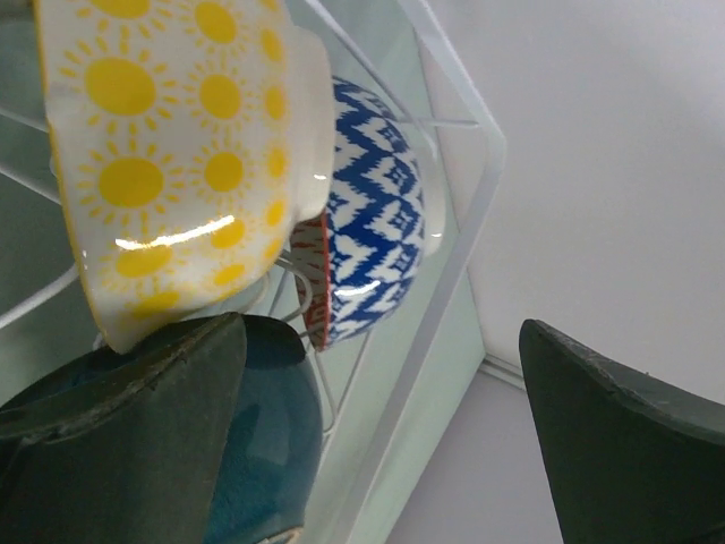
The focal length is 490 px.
Prompt: i need the depth for the spot at pixel x=156, y=325
Answer in mm. No need to be exact.
Response: 119 mm

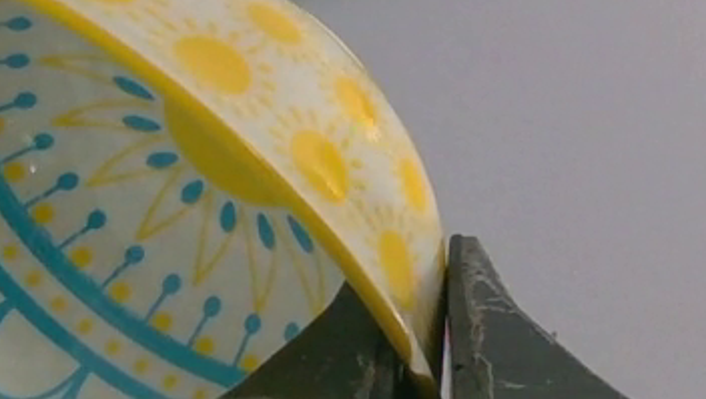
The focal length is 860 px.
Prompt: i need the depth for the spot at pixel x=9, y=251
Answer in mm. No need to be exact.
Response: 176 mm

